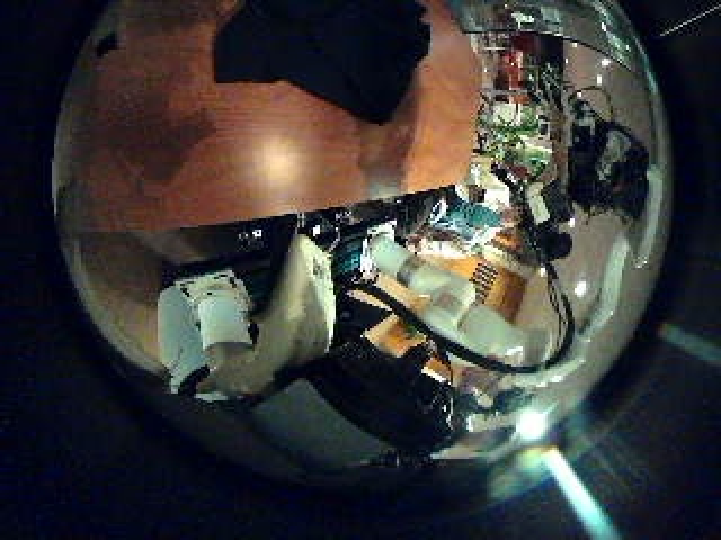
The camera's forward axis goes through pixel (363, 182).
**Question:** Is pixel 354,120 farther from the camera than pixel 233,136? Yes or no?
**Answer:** Yes

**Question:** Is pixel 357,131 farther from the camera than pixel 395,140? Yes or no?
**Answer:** No

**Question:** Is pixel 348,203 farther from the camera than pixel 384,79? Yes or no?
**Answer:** Yes

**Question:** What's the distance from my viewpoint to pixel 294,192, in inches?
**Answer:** 9.8 inches

